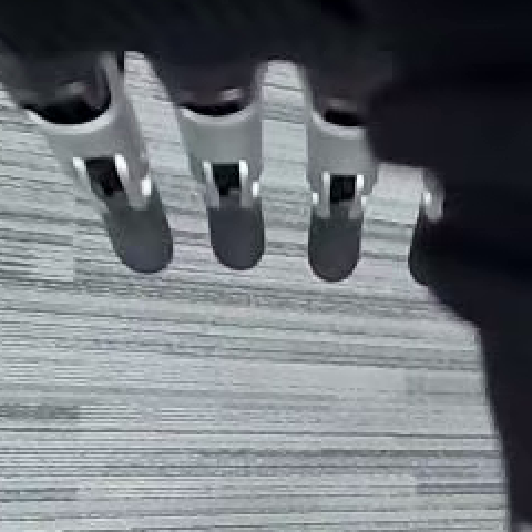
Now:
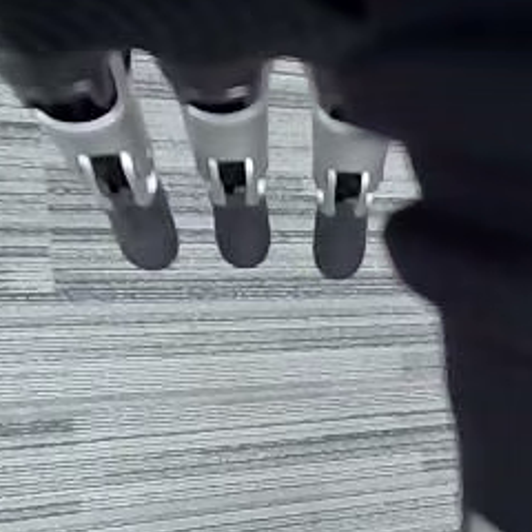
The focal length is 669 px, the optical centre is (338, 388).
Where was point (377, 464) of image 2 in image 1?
[372, 483]
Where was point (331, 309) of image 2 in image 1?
[341, 326]
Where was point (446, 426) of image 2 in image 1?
[442, 452]
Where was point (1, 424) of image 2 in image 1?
[7, 405]
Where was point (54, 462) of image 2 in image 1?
[55, 447]
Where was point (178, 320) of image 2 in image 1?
[191, 321]
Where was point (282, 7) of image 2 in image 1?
on the gripper
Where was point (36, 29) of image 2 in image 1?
on the gripper
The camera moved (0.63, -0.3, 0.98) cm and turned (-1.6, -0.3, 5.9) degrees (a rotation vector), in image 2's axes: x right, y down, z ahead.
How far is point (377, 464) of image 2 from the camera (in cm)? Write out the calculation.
Same point in image 1: (372, 483)
Lens distortion: small
With the camera's turn undone = (372, 483) rotated by (1.6, 0.3, -5.9) degrees = (384, 460)
Disparity in x = 384 − 377 = 7 px, too small to triangulate
Estimated depth ≈ 66.3 cm
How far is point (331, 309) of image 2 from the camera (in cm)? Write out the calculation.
Same point in image 1: (341, 326)
Lens distortion: small
With the camera's turn undone = (341, 326) rotated by (1.6, 0.3, -5.9) degrees = (337, 307)
Disparity in x = 337 − 331 = 6 px, too small to triangulate
Estimated depth ≈ 68.7 cm
